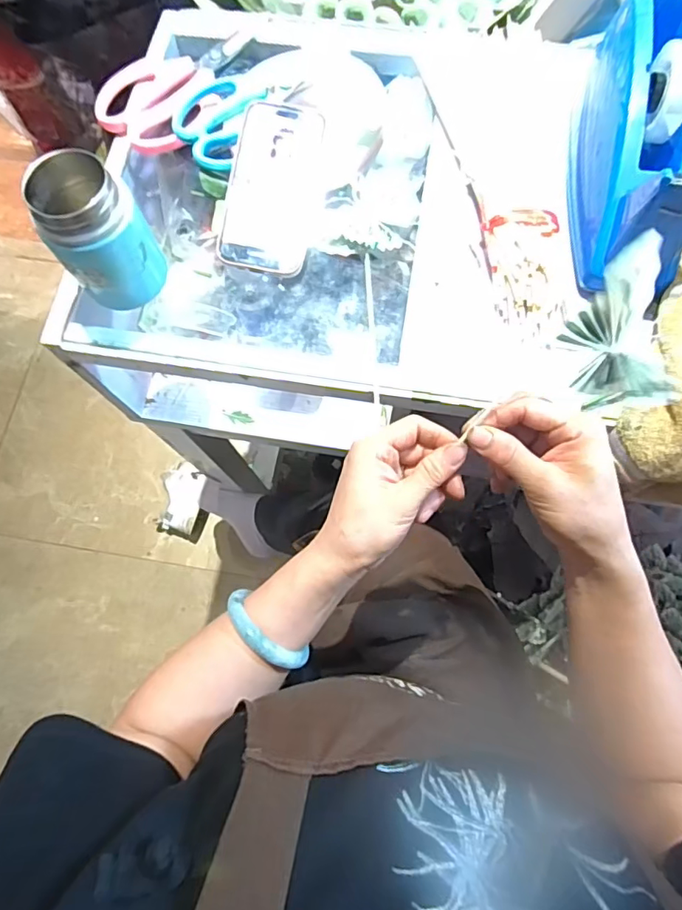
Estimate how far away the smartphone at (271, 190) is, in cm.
43.8
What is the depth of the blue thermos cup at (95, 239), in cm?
39.4
